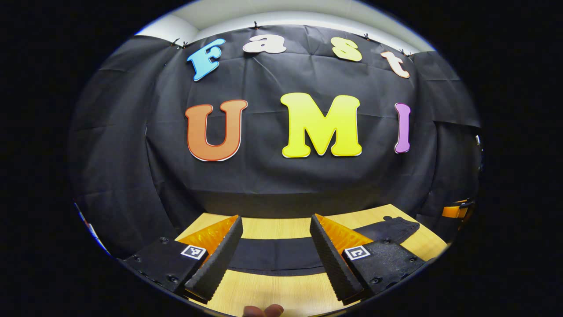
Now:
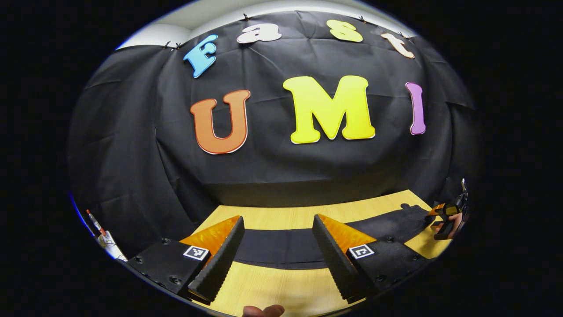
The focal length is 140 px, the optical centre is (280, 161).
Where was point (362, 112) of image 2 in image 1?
[351, 131]
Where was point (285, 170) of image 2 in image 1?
[274, 181]
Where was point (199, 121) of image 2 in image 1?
[192, 126]
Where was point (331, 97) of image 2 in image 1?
[324, 114]
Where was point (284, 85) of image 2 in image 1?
[281, 100]
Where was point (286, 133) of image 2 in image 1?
[278, 146]
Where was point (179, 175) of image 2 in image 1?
[165, 178]
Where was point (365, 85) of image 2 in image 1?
[356, 105]
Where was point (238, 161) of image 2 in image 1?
[228, 170]
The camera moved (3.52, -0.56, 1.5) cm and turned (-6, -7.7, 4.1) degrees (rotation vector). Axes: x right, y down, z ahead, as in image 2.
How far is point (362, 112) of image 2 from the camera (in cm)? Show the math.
In image 1: (351, 131)
Lens distortion: too large to triangulate
Depth: about 44.3 cm
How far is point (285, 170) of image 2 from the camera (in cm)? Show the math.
In image 1: (274, 181)
Lens distortion: small
Corrected for the turn = (274, 181) rotated by (6, 7.7, -4.1) degrees = (294, 166)
Shift in x = 294 - 285 = 9 px, too small to triangulate
Depth: about 55.6 cm
